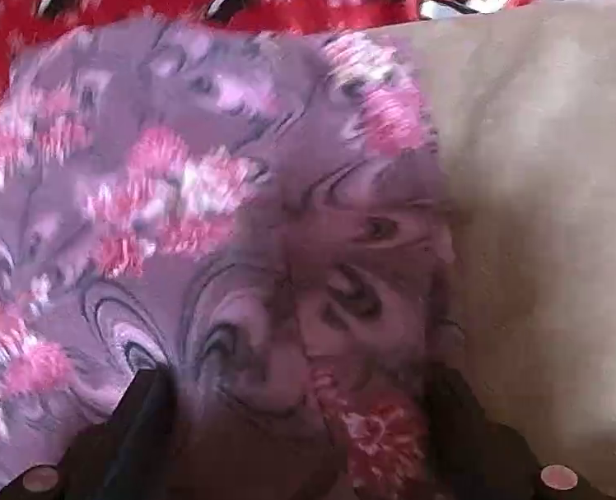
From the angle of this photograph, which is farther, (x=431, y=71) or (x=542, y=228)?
(x=431, y=71)

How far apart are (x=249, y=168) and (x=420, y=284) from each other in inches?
2.60

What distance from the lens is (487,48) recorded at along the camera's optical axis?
0.604 feet

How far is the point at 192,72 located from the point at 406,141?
3.40 inches

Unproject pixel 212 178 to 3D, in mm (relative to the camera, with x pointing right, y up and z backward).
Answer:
(-31, 23, -161)

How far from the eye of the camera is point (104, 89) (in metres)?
0.19

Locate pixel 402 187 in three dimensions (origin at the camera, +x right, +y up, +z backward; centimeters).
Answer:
(2.9, 1.9, -15.1)

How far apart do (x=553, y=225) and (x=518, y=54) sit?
0.264 feet

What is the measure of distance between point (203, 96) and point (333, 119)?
0.05 meters

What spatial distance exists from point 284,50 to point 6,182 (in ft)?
0.43

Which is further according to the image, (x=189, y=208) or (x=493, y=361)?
(x=189, y=208)

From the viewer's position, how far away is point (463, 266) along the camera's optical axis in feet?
0.47

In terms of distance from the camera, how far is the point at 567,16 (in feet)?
0.59

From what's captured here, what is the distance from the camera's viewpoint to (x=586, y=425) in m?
0.11

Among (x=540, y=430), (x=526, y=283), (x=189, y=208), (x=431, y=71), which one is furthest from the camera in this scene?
(x=431, y=71)

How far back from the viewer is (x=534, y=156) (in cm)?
15.2

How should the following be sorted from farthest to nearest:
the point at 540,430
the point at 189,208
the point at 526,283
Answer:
the point at 189,208, the point at 526,283, the point at 540,430

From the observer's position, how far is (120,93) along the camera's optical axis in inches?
7.34

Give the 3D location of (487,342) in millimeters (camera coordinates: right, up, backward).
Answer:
(48, -25, -128)

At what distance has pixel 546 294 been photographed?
12.8cm

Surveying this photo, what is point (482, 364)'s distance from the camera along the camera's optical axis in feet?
0.41

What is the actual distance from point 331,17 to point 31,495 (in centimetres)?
29.1

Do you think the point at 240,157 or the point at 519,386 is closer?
the point at 519,386
